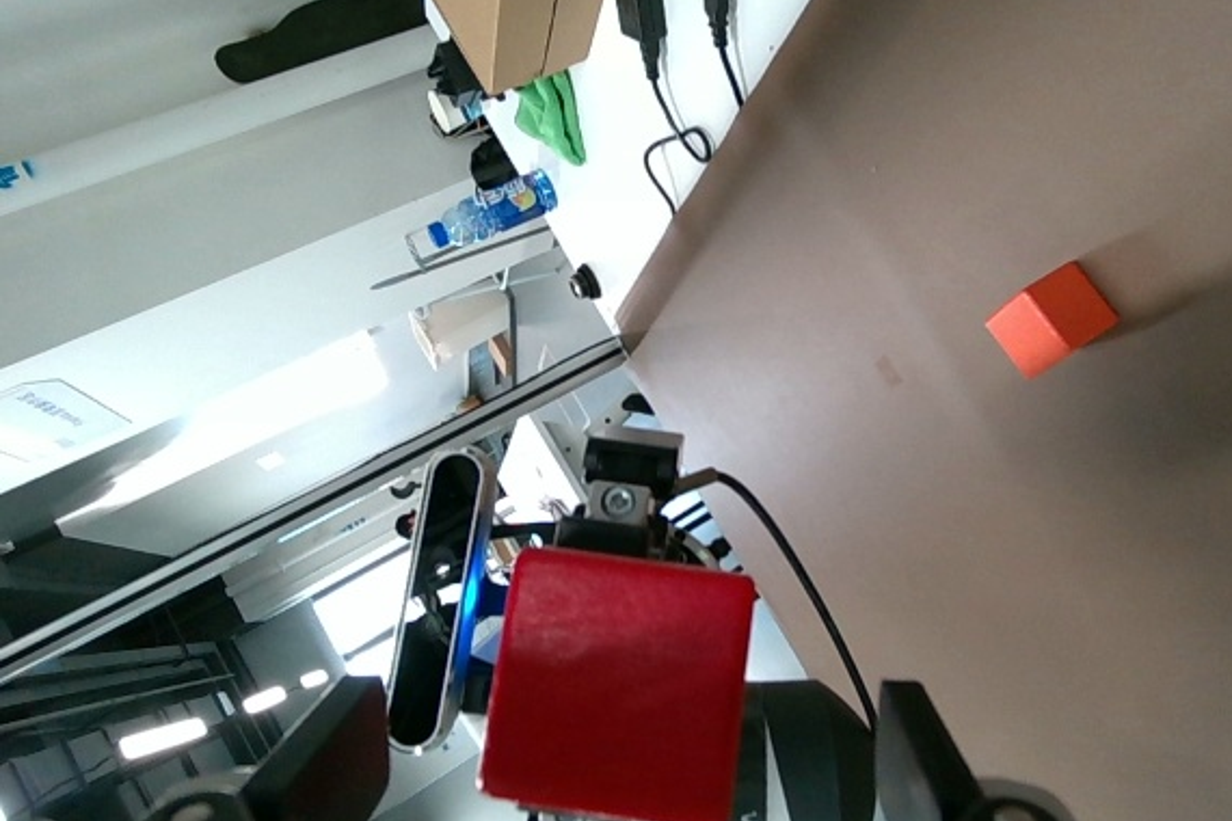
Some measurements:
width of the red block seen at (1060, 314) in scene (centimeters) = 6.7
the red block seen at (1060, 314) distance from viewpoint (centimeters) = 52.1
